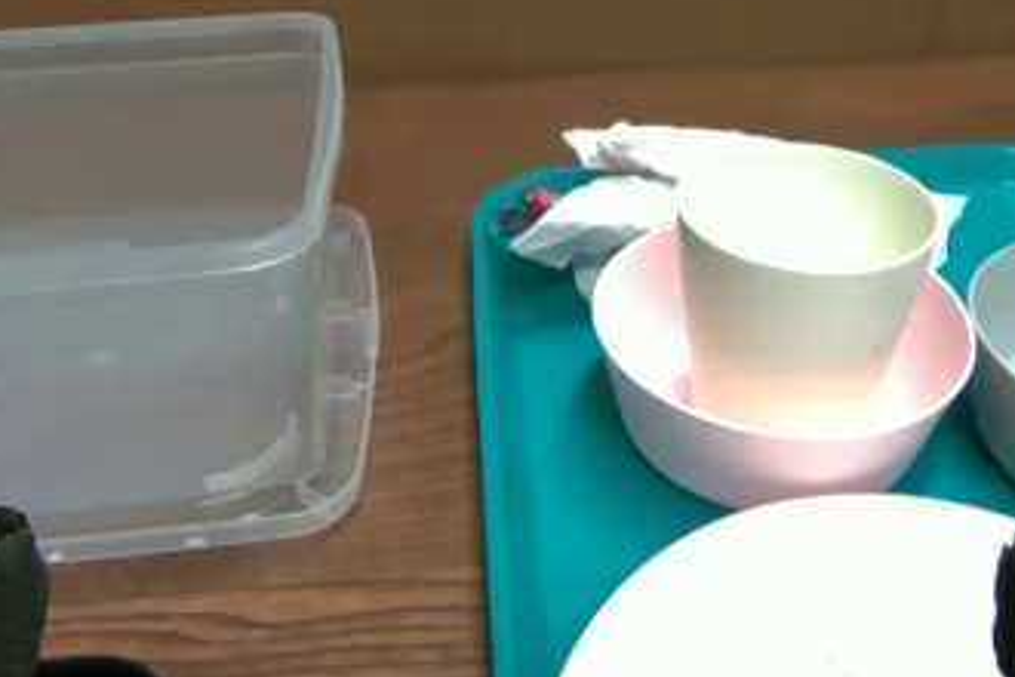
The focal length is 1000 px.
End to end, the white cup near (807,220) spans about 9.1 cm.
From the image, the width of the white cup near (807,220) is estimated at 6.4 cm.
